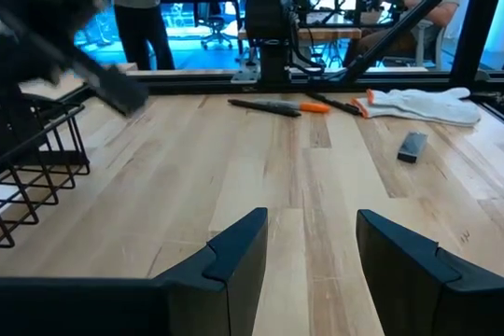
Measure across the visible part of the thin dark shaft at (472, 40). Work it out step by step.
Physical span ~ 4.5 cm
Edge pixels: (460, 37), (485, 45)
Span in pixels = sqrt((485 - 460)**2 + (45 - 37)**2) = 26 px
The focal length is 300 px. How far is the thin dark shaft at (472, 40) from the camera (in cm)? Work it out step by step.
Distance = focal length * physical span / span in pixels = 300 * 4.5 / 26 = 51.9 cm
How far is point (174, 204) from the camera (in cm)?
30.8
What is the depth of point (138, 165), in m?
0.37
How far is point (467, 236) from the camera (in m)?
0.27
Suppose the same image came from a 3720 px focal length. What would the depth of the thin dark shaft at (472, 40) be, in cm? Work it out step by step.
Distance = focal length * physical span / span in pixels = 3720 * 4.5 / 26 = 643.8 cm
